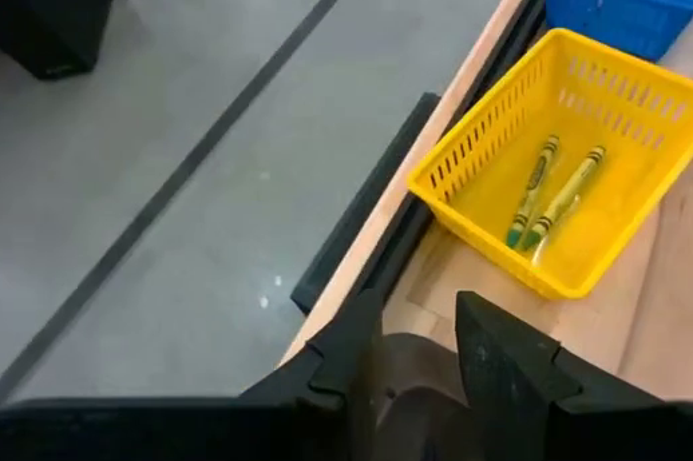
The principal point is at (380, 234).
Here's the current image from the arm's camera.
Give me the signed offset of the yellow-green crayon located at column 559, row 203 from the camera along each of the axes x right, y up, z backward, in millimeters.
(114, 19, -276)

